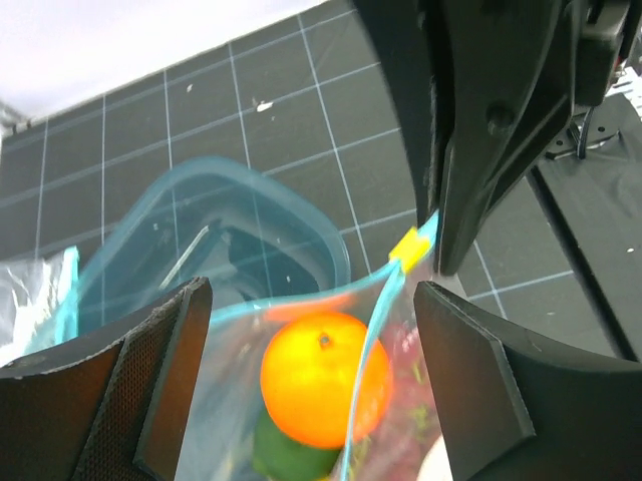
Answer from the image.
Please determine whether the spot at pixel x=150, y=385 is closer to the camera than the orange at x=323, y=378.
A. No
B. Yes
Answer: B. Yes
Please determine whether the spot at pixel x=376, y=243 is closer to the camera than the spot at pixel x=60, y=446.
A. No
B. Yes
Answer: A. No
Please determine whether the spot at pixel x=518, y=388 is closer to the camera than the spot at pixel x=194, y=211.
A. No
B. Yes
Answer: B. Yes
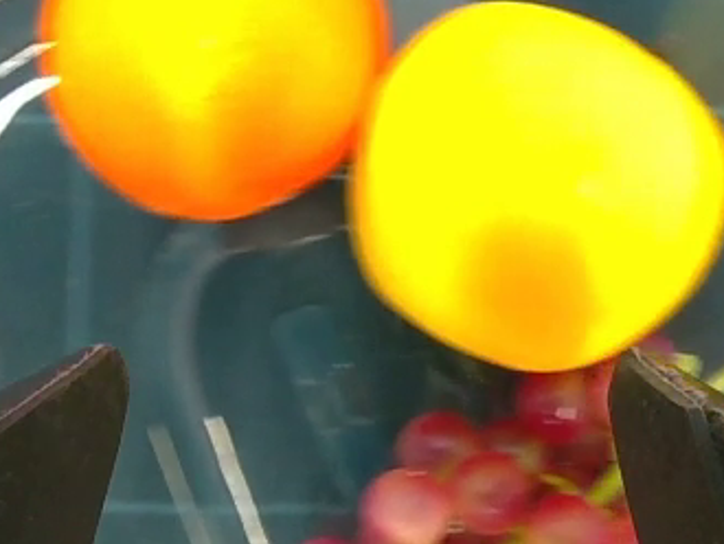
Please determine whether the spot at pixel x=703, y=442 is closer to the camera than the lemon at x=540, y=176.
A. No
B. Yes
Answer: B. Yes
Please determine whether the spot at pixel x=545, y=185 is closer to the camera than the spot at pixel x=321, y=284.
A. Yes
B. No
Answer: A. Yes
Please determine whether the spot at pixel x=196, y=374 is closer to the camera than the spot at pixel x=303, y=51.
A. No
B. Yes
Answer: A. No
